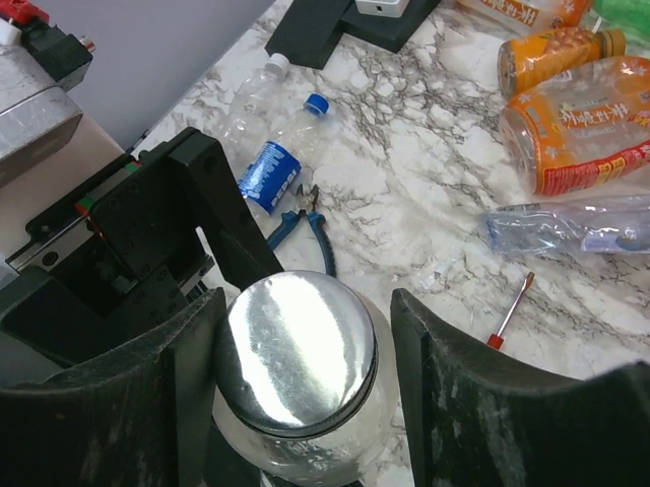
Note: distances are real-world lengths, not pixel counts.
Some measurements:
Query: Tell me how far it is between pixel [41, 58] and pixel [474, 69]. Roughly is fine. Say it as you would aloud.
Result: Fifty centimetres.
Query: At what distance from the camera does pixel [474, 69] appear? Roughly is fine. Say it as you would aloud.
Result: Fifty centimetres.
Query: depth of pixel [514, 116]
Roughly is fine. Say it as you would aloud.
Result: Forty centimetres.
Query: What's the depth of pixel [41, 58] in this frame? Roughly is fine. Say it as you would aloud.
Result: Eleven centimetres.
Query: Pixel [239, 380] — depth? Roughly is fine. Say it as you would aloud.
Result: Ten centimetres.
